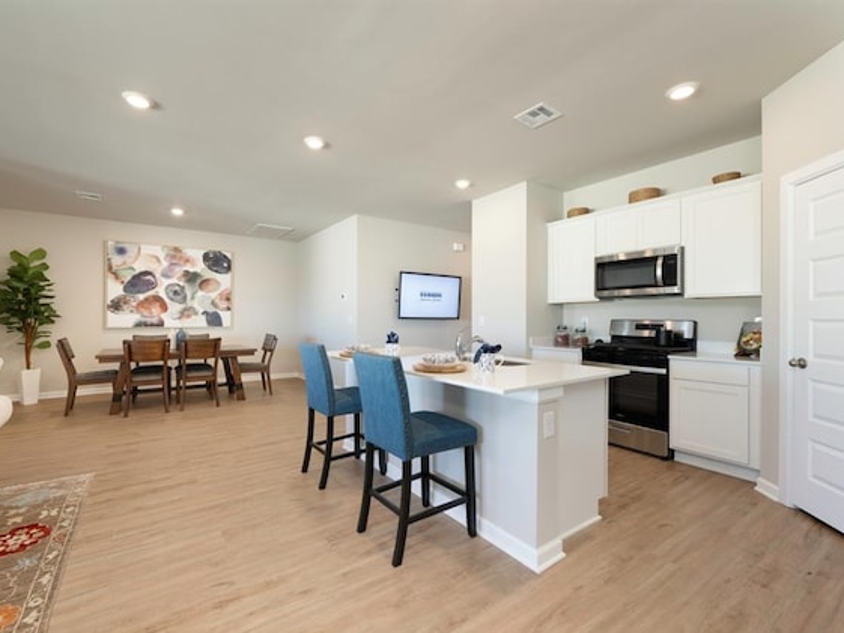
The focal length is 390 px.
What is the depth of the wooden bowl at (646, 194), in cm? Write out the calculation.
Edges: (627, 198), (663, 189)
True size ≈ 34.2 cm
Size in pixels = √((663 − 627)² + (198 − 189)²) = 37 px
Distance = focal length × true size / size in pixels = 390 × 34.2 / 37 = 360.5 cm
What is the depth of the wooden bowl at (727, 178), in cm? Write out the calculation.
Edges: (711, 180), (742, 173)
True size ≈ 25.0 cm
Size in pixels = √((742 − 711)² + (180 − 173)²) = 32 px
Distance = focal length × true size / size in pixels = 390 × 25.0 / 32 = 304.7 cm
